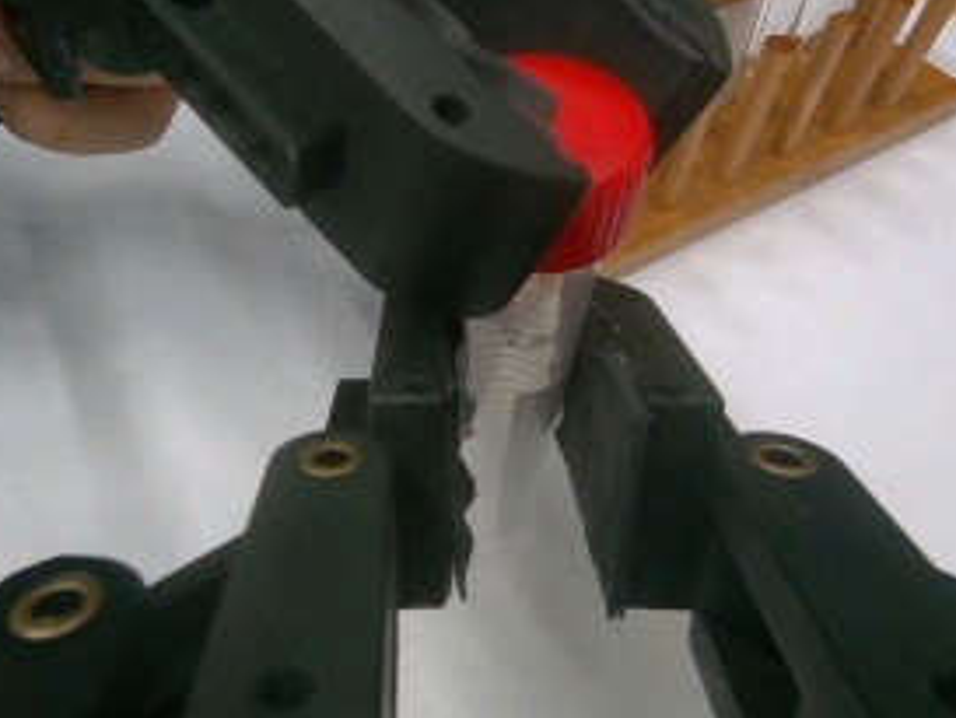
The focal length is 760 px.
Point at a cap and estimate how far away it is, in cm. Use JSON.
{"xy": [597, 176], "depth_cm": 7.0}
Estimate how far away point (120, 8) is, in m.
0.077
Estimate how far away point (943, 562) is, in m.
0.211
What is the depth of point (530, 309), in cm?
7.8
